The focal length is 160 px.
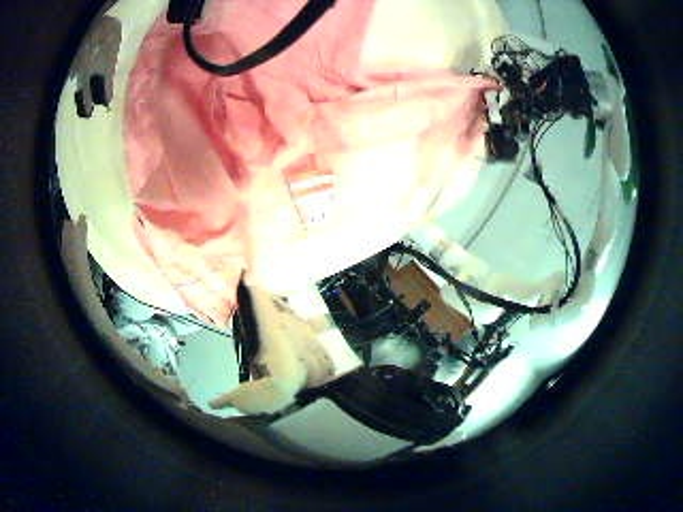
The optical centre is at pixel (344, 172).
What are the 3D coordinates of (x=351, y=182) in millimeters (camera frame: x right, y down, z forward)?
(9, 12, 203)

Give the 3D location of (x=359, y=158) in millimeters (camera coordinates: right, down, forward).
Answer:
(18, -16, 189)

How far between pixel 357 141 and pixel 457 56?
0.848 ft

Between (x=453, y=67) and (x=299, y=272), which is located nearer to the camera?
(x=453, y=67)

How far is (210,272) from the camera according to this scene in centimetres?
17.1

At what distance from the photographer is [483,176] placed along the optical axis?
3.038 feet

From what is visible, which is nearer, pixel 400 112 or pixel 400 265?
pixel 400 112

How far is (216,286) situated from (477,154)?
78.4 cm

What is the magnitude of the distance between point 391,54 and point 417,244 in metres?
0.582

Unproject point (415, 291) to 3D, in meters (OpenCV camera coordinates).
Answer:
(0.737, 1.231, 1.348)

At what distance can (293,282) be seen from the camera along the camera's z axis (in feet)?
0.978

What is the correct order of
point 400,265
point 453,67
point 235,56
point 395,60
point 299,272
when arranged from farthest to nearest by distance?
point 400,265 → point 299,272 → point 453,67 → point 395,60 → point 235,56

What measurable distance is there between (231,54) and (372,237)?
1.253 ft

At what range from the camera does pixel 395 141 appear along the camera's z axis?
0.671 ft

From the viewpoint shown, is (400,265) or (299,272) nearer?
(299,272)

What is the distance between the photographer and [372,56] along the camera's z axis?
14.7 centimetres

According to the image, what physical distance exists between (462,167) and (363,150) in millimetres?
408

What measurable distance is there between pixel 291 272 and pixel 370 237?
0.593ft

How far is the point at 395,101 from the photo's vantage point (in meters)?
0.168

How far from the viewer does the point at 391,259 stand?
145.9cm

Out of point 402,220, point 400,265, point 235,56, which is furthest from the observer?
point 400,265

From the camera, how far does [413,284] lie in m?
1.406

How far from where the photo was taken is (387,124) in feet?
0.593
